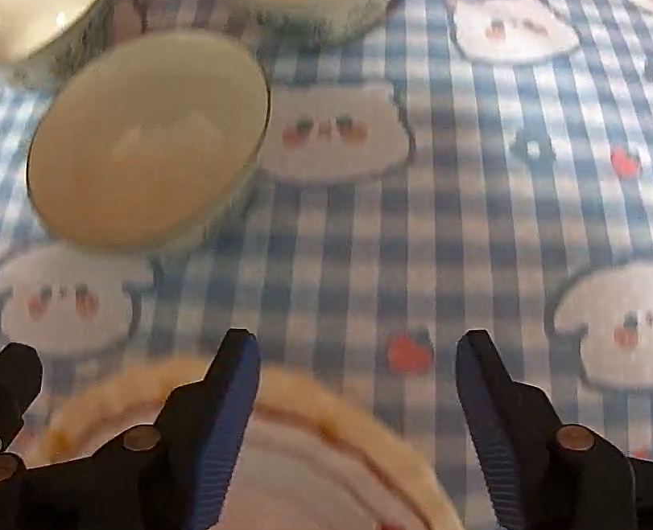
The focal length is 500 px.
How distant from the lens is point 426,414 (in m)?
0.23

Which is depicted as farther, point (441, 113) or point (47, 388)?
point (441, 113)

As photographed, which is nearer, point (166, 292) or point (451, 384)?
point (451, 384)

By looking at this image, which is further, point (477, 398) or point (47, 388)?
point (47, 388)

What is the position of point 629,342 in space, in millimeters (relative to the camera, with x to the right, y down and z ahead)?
(159, 45, 227)

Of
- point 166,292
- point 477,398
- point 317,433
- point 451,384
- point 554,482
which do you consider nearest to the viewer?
point 554,482

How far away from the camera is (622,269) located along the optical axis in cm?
24.1

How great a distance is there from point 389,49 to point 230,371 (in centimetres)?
27.4

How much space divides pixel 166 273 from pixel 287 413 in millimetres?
119

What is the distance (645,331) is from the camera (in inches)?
8.95

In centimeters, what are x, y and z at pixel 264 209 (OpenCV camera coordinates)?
(-3.4, -3.0, 27.1)

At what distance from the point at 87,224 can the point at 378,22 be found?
23.8cm

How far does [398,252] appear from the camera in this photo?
0.841 feet

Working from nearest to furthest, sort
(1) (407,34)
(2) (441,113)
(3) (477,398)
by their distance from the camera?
(3) (477,398) < (2) (441,113) < (1) (407,34)

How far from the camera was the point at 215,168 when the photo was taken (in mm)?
243

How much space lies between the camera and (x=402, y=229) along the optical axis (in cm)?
26.1

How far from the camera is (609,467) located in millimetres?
61

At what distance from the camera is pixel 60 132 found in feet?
0.74

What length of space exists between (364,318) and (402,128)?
0.388 feet

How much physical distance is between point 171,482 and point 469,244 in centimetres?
21.3

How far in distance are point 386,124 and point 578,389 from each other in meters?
0.19

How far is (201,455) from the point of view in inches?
3.07

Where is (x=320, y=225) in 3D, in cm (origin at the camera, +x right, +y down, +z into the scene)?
(-0.3, -2.1, 26.5)
